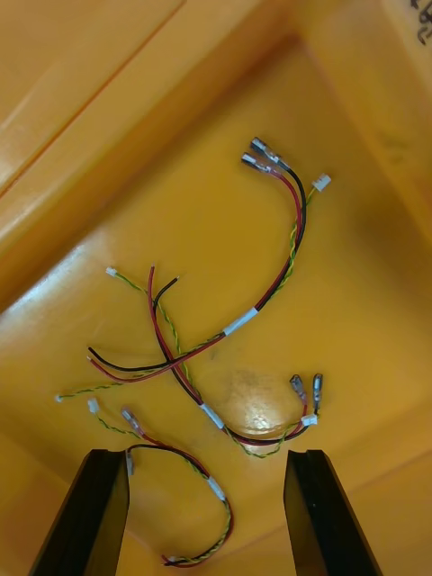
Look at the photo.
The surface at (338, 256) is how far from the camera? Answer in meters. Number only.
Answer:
0.200
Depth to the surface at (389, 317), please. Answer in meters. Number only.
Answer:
0.212
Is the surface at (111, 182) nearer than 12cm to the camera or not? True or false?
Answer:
False
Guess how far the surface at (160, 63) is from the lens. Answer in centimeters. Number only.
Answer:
11.4
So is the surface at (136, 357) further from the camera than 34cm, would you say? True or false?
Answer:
False
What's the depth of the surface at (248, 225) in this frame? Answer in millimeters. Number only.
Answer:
195
